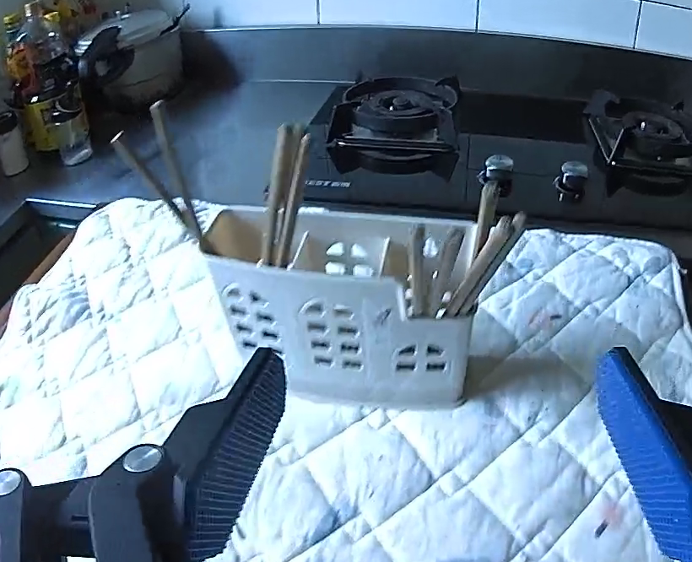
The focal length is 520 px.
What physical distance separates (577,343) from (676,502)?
40.5 centimetres

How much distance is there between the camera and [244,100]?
3.251 ft

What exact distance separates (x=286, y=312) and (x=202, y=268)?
23.9cm

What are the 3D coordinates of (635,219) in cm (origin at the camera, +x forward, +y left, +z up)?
(61.3, -38.4, 7.6)

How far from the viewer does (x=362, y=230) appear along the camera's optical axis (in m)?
0.379

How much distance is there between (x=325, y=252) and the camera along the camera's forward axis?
39.8cm

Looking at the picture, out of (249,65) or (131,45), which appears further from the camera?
(249,65)

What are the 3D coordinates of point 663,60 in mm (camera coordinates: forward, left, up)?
(822, -621, 433)

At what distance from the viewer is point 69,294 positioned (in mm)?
530

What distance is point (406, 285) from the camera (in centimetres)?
32.9

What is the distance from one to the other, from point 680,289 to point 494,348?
227 millimetres

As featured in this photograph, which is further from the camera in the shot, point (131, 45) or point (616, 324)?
point (131, 45)

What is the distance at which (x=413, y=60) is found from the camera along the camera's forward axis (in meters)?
0.971

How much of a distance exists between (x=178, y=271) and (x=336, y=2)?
694 mm

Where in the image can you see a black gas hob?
[524, 154]

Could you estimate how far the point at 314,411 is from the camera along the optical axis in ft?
1.377

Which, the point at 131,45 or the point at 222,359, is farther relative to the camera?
the point at 131,45

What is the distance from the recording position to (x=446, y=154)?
0.770m
